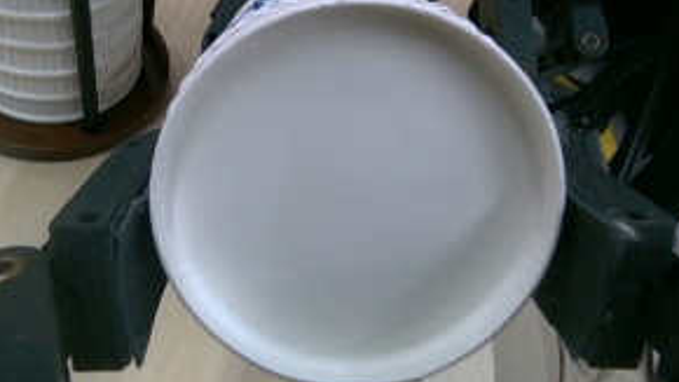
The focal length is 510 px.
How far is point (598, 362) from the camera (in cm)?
7.1
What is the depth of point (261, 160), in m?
0.077
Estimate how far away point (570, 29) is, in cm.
14.8
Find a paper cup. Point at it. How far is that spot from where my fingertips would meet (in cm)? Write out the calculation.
Where the fingertips would meet: pixel (331, 162), depth ≈ 11.4 cm
Paper cup: pixel (359, 174), depth ≈ 7.7 cm
Ahead = object depth − fingertip depth = 7.7 − 11.4 = -3.7 cm
Right of the fingertips ≈ 0.1 cm
Down from the fingertips ≈ -0.1 cm
Distance = √(ahead² + right² + down²) = √((-3.7)² + 0.1² + (-0.1)²) = 3.7 cm
